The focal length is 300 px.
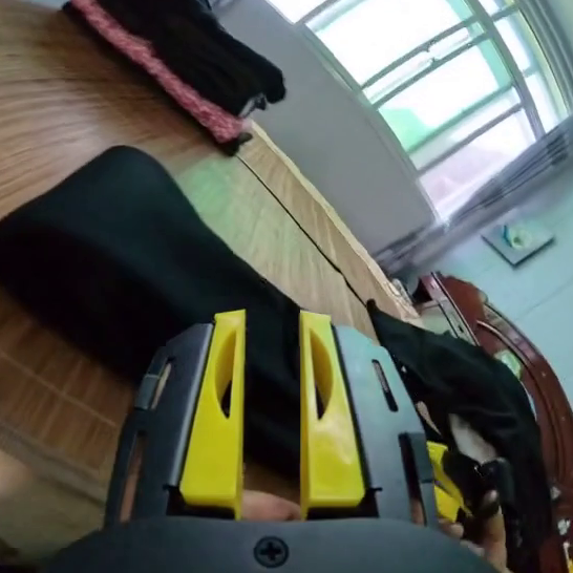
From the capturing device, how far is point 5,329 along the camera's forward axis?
114mm

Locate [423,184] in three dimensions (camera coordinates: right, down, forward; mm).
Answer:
(1130, -863, 2261)

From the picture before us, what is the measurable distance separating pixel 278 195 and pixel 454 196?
7.194 feet

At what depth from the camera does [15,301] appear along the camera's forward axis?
126 millimetres

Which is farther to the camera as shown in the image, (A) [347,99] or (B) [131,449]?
(A) [347,99]

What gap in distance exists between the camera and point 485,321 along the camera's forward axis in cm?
169.2

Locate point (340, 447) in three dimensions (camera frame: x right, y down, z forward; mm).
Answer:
(14, 41, 68)

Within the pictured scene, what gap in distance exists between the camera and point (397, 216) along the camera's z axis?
2305mm

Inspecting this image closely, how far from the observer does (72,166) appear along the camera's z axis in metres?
0.224

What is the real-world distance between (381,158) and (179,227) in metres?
2.198

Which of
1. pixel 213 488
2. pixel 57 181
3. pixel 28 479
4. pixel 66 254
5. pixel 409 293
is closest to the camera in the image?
pixel 213 488

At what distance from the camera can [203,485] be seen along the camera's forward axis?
0.184ft

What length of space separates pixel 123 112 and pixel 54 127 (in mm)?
167

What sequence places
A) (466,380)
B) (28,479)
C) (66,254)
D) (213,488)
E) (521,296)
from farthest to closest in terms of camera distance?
(521,296)
(466,380)
(66,254)
(28,479)
(213,488)

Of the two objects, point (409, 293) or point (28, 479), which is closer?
point (28, 479)

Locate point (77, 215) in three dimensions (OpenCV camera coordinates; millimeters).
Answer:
(-111, -41, 133)

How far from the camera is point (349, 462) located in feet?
0.210

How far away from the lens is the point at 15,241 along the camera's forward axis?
11.3cm

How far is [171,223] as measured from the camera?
8.26 inches

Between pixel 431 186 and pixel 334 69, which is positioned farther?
pixel 431 186

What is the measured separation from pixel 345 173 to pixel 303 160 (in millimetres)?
326

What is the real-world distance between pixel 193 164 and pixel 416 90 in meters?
2.179

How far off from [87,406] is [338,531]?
0.149 meters
